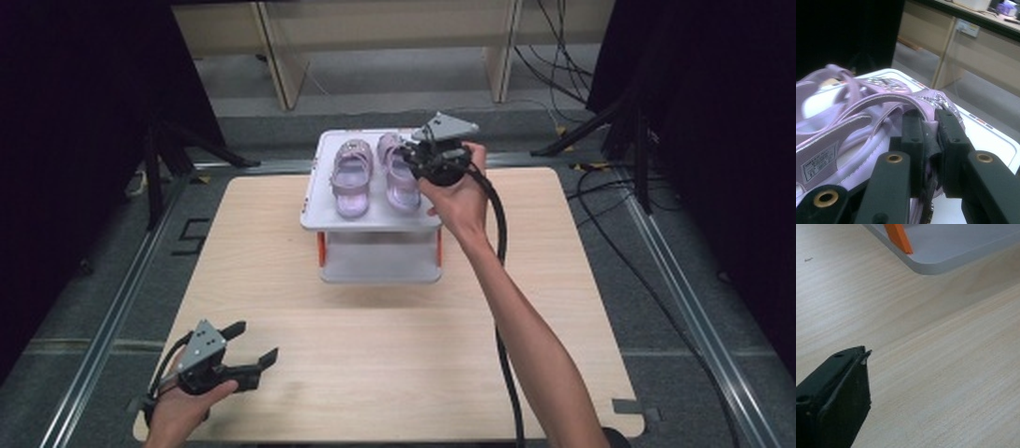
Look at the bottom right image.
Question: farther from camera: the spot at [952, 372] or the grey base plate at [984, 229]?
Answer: the grey base plate at [984, 229]

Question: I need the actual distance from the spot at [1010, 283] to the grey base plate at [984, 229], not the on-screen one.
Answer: about 9.3 cm

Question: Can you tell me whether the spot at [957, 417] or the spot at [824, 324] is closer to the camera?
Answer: the spot at [957, 417]

